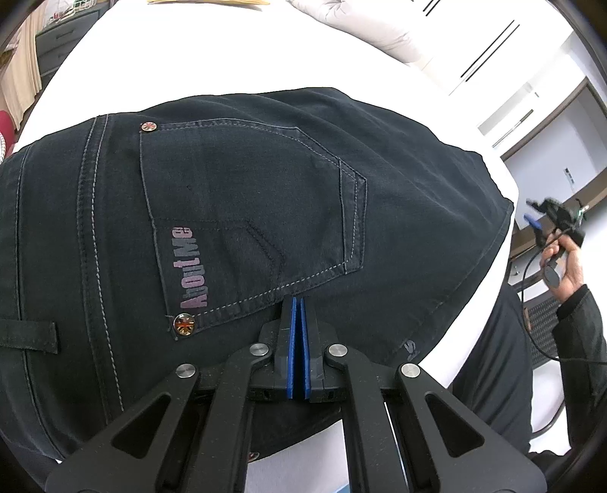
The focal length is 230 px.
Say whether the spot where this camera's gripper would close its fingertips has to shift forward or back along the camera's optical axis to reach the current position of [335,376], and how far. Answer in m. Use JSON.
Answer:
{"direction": "back", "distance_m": 0.057}

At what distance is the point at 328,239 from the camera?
16.3 centimetres

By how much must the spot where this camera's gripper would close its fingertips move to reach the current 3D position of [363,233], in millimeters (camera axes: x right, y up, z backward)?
(50, 44, -41)

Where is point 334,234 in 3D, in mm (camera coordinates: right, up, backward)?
(27, 8, -165)

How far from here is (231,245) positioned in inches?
5.51

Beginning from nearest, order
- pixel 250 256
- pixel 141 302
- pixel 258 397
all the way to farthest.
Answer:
pixel 258 397 → pixel 141 302 → pixel 250 256

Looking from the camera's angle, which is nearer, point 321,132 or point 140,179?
point 140,179

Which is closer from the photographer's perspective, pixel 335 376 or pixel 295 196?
pixel 335 376

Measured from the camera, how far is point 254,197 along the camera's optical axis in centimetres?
15.4

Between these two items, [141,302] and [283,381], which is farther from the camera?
[141,302]

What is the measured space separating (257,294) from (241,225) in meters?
0.045

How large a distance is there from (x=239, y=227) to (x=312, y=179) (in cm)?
6.5

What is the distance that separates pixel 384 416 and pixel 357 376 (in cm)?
1.9

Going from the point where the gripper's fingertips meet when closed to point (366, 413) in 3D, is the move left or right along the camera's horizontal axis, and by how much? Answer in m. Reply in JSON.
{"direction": "right", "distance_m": 0.020}

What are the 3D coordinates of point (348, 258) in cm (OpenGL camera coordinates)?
(3.6, -0.9, -16.4)

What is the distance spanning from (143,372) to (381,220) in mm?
193

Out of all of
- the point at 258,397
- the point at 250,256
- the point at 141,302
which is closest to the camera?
the point at 258,397

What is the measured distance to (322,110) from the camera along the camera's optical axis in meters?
0.212

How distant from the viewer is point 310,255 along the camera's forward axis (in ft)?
0.516

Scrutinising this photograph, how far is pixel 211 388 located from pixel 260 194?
0.404ft

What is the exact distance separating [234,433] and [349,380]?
4.0 cm

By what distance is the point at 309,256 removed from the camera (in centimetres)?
15.7

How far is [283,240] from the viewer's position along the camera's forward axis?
0.154 meters

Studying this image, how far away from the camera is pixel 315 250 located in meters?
0.159

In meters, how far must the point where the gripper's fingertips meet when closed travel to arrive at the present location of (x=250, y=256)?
0.042

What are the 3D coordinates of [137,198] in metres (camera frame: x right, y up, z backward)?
(-0.096, 0.028, -0.116)

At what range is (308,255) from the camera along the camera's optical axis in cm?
15.7
